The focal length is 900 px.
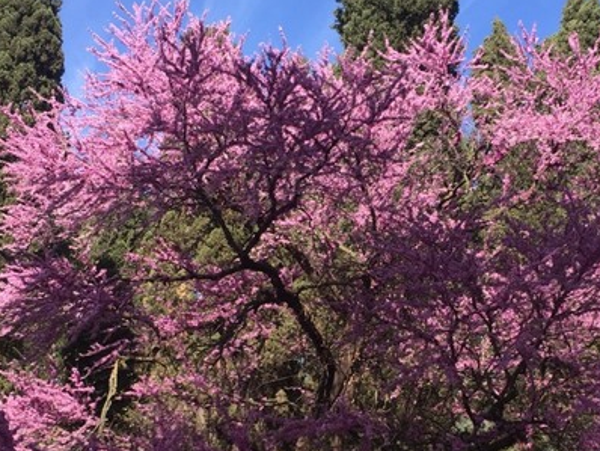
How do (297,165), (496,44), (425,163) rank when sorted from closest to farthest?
1. (297,165)
2. (425,163)
3. (496,44)

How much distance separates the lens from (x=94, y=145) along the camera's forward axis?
8204 millimetres

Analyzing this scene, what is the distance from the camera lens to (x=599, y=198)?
9.70 meters

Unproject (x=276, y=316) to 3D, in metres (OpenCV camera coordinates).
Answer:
(-0.26, 1.02, 10.06)

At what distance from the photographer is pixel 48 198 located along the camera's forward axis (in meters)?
8.73

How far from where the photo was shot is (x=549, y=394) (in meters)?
8.31

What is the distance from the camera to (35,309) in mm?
9038

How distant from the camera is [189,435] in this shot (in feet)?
25.9

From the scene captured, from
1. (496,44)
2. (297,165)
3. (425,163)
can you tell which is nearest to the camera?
(297,165)

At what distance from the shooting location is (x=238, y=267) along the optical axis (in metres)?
8.24

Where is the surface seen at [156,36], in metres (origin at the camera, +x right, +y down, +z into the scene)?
(-1.20, -1.55, 7.79)

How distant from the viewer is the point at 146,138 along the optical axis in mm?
7827

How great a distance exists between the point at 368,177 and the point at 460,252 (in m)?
1.57

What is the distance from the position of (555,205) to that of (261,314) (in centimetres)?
347

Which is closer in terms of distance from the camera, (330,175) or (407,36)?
(330,175)

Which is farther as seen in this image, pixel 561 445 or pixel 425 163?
pixel 425 163

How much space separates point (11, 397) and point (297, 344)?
3220 millimetres

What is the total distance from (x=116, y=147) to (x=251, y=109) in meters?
1.38

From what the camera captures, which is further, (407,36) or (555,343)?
(407,36)

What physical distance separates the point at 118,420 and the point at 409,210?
5738 millimetres

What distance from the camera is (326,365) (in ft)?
28.9

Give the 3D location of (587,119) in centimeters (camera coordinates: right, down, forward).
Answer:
(311, -113, 982)

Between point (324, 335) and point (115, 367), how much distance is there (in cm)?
258
